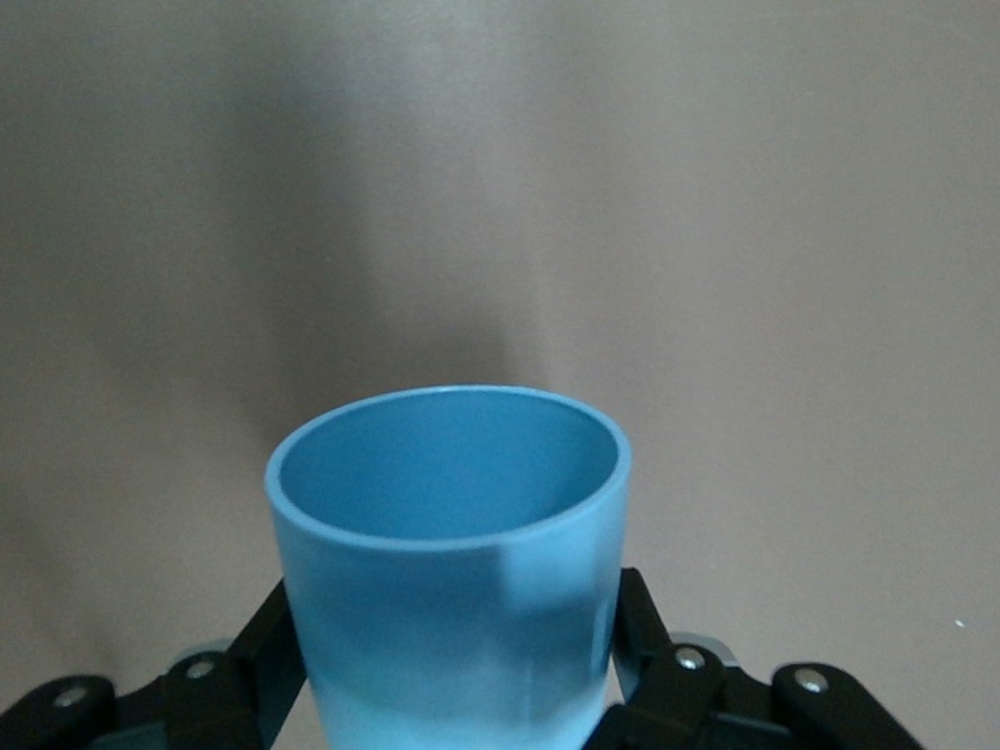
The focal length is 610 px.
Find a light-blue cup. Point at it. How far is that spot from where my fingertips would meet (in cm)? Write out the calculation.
Where the fingertips would meet: at (464, 597), depth: about 16.4 cm
Light-blue cup: at (449, 519), depth: about 17.0 cm
Forward = object depth - fingertip depth = 17.0 - 16.4 = 0.6 cm
Right of the fingertips: about -0.5 cm
Down from the fingertips: about -2.0 cm
Straight-line distance = sqrt(forward^2 + right^2 + down^2) = sqrt(0.6^2 + (-0.5)^2 + (-2.0)^2) = 2.1 cm
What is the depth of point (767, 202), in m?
0.223
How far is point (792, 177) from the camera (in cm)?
22.4
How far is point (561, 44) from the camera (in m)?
0.214
